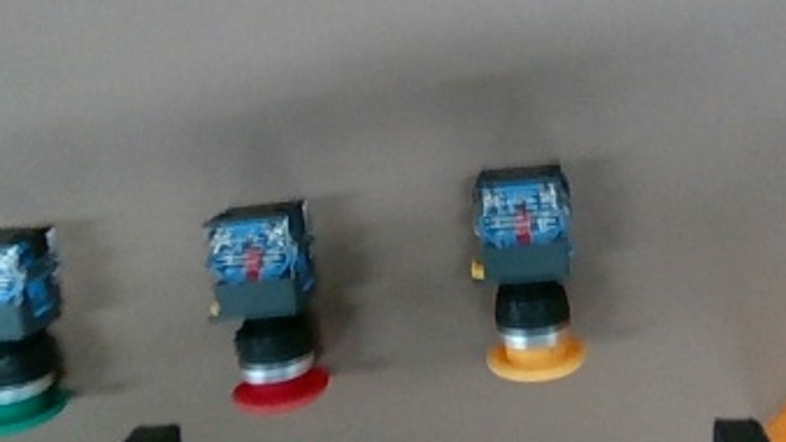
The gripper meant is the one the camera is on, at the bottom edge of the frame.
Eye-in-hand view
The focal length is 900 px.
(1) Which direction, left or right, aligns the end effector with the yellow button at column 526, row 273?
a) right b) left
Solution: a
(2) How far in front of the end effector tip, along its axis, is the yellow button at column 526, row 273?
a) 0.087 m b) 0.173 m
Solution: b
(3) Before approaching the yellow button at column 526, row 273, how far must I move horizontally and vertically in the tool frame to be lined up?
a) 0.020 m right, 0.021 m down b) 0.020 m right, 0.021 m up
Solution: a
